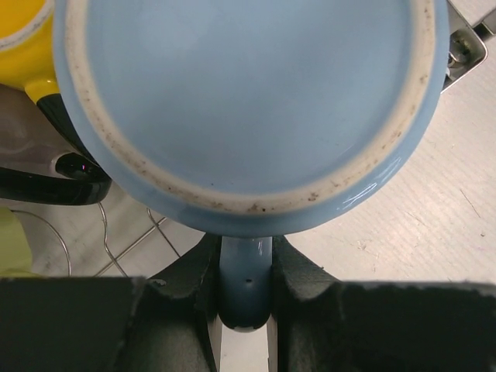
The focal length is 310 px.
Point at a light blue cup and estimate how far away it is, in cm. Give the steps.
Position in the image: (253, 118)
Endpoints: (71, 118), (430, 118)
Span in the image = 430 - 71 = 359 px
True span ~ 9.0 cm
Depth = focal length * true span / span in the image = 310 * 9.0 / 359 = 7.8 cm
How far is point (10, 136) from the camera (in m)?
0.129
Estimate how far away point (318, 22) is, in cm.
7.8
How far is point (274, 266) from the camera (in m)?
0.094
